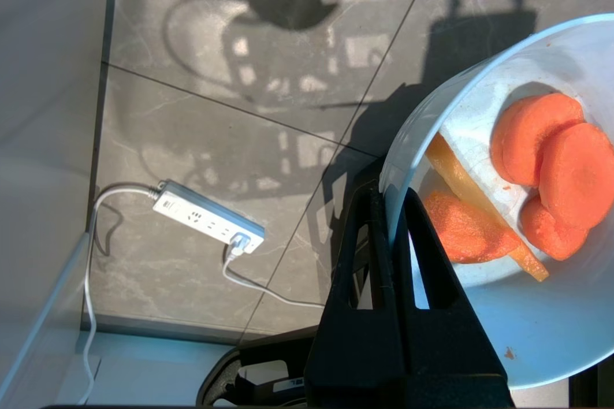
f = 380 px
For a two-finger grasp, how wide is the white power strip located at (181, 204)?
60 millimeters
I'd like the distance from the camera to the white power strip located at (181, 204).
664 millimeters
how long the white power strip located at (181, 204) is?
204 millimeters
